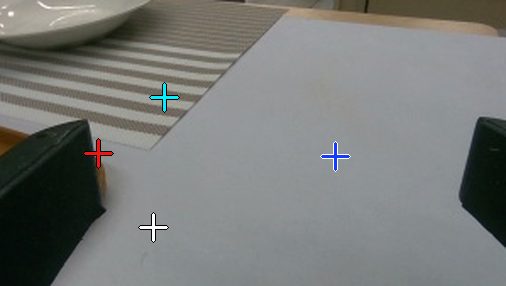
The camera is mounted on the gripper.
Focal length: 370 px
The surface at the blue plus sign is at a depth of 218 mm.
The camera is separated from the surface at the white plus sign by 182 mm.
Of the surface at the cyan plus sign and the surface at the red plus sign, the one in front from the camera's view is the surface at the red plus sign.
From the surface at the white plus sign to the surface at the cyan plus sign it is 130 mm.
